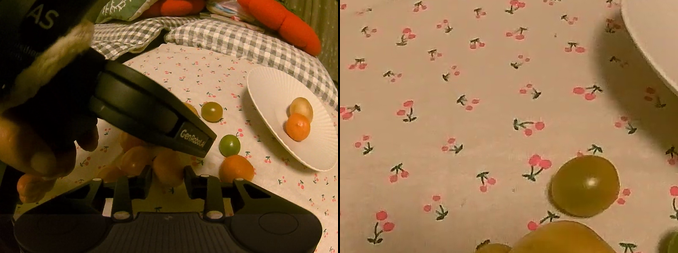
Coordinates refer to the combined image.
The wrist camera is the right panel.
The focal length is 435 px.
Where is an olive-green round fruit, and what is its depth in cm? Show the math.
Location: (584, 184)
Endpoints: (560, 211), (609, 162)
Size in pixels = sqrt((609 - 560)^2 + (211 - 162)^2) = 69 px
Real size: about 3.2 cm
Depth = focal length * real size / size in pixels = 435 * 3.2 / 69 = 20.2 cm
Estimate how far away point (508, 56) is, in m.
0.272
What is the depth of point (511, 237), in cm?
20.1
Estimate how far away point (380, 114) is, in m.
0.238
